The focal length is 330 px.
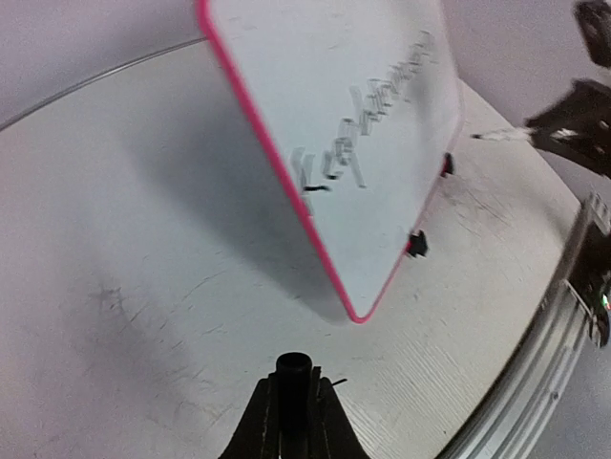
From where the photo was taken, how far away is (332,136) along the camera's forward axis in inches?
8.35

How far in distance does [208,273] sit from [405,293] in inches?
8.50

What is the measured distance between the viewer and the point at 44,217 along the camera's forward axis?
31.3 cm

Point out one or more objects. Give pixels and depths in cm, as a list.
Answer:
- small black cap (293, 365): 8.9 cm

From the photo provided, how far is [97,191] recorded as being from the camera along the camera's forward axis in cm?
34.3

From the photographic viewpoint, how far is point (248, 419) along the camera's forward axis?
69 millimetres

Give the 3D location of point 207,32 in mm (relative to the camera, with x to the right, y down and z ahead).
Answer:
(-43, -90, 133)

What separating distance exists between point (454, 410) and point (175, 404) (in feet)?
0.949

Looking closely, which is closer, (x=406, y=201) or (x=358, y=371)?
(x=358, y=371)

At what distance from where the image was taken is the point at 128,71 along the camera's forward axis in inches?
17.94

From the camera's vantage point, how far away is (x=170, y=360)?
10.69 inches

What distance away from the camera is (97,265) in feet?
0.988

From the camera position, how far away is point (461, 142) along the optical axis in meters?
0.503

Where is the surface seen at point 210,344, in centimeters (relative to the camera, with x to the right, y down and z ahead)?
(-8.2, 11.5, 28.7)

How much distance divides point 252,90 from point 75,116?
0.404m

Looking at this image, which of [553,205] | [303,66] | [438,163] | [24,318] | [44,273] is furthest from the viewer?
[553,205]

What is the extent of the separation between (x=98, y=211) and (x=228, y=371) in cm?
23.1

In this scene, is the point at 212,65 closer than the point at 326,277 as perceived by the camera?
No
